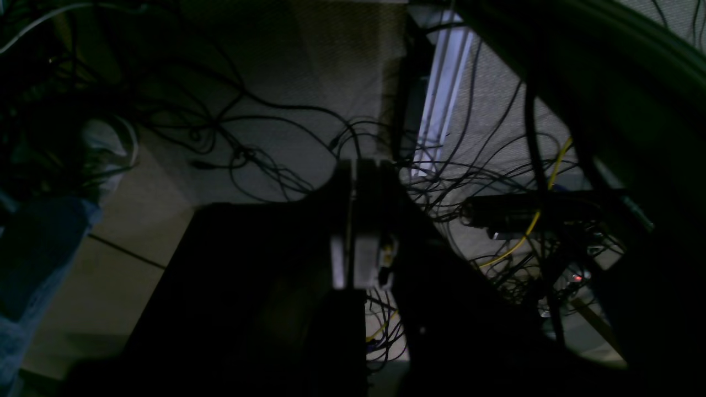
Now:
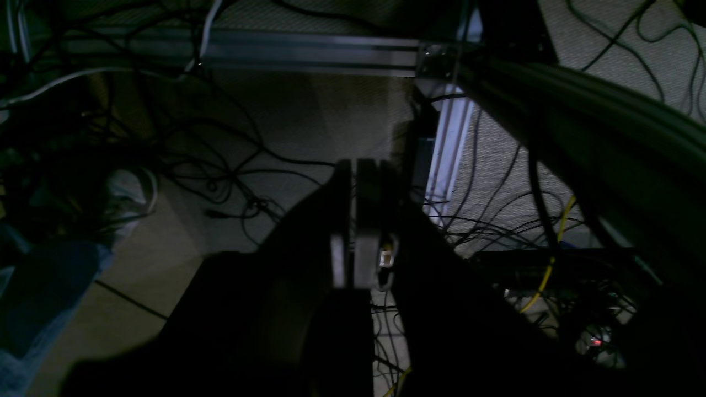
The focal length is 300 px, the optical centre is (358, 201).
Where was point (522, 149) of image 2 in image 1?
[522, 86]
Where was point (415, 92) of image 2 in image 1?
[408, 22]
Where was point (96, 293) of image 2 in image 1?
[91, 247]
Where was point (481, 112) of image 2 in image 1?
[481, 45]
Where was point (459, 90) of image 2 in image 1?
[457, 18]
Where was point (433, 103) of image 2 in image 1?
[428, 35]
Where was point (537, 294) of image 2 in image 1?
[524, 237]
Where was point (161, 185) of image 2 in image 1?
[140, 136]
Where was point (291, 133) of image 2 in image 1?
[274, 74]
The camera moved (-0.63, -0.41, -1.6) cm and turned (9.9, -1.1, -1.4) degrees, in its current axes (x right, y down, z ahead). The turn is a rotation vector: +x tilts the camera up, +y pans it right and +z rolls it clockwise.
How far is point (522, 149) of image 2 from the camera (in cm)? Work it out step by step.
Match in image 1: (522, 86)
Lens distortion: small
Corrected for the turn = (522, 86) rotated by (-9.9, 1.1, 1.4) degrees = (524, 145)
Parallax in y = 145 - 149 = -4 px, too small to triangulate
Depth by eye ≈ 70.8 cm
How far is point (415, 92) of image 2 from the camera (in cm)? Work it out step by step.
Match in image 1: (408, 22)
Lens distortion: small
Corrected for the turn = (408, 22) rotated by (-9.9, 1.1, 1.4) degrees = (413, 87)
Parallax in y = 87 - 92 = -5 px, too small to triangulate
Depth by eye ≈ 60.6 cm
